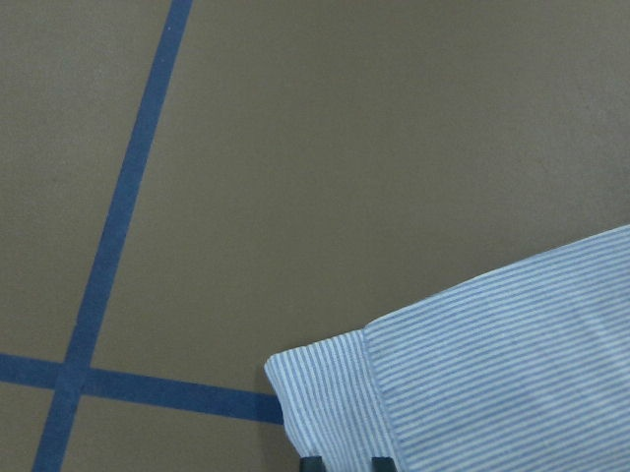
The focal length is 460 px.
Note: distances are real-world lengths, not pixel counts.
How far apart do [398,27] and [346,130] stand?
0.067 metres

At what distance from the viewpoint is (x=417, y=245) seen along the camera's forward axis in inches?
7.81

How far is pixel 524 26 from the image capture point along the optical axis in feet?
0.781

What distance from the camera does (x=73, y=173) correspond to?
0.660 ft

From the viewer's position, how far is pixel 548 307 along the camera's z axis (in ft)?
0.617

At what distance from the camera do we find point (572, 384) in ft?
0.571

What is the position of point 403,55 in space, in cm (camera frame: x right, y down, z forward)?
(4.4, -9.2, 22.9)

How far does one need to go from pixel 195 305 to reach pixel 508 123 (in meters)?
0.167

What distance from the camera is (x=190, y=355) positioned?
18.0 cm

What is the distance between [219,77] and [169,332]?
0.122 metres

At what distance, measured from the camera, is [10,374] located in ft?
0.573

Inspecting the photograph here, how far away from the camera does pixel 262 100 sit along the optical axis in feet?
0.712

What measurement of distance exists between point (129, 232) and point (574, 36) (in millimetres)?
241

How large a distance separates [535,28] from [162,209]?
209mm

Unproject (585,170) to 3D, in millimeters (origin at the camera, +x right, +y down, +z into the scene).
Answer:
(126, -32, 213)

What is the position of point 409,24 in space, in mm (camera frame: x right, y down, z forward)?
(48, -110, 235)

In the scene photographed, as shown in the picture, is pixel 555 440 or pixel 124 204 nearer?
pixel 555 440

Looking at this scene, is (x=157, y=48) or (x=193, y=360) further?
(x=157, y=48)

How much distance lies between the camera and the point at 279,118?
0.703ft

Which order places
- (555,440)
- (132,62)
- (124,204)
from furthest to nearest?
(132,62), (124,204), (555,440)

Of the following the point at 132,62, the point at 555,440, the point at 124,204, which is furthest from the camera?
the point at 132,62

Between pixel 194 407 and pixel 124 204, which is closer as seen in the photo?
pixel 194 407

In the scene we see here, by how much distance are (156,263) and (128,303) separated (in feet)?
0.063
